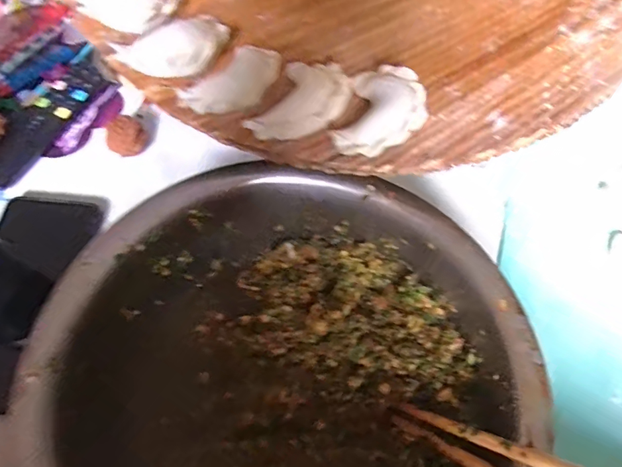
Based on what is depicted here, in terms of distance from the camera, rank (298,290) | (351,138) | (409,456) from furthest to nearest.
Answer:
(298,290) → (409,456) → (351,138)

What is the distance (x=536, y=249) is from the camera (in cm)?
39.0

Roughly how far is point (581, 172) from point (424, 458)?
30.5cm

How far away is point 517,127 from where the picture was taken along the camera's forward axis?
267 mm

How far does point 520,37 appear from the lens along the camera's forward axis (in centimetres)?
29.7

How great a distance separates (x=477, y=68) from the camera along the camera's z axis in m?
0.286

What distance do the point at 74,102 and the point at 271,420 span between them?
0.330 meters

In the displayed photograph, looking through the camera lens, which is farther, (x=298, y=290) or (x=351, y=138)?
(x=298, y=290)

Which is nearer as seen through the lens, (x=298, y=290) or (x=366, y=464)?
(x=366, y=464)

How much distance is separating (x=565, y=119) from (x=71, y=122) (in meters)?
0.400

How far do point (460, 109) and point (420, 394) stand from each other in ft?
0.592

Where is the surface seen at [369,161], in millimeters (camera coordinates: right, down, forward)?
(33, -40, 257)

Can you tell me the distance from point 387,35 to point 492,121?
0.088m

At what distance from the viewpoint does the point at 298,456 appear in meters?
0.290

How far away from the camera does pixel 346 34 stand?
11.63 inches

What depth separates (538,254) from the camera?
38.7 cm

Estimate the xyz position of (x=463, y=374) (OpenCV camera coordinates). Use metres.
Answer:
(0.095, 0.088, 0.285)

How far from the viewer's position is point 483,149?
10.23 inches

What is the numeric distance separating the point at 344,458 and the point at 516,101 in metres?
0.244

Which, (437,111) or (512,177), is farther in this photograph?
(512,177)

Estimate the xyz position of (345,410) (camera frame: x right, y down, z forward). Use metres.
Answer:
(0.022, 0.114, 0.293)

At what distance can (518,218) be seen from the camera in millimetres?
408

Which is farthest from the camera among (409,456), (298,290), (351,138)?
(298,290)
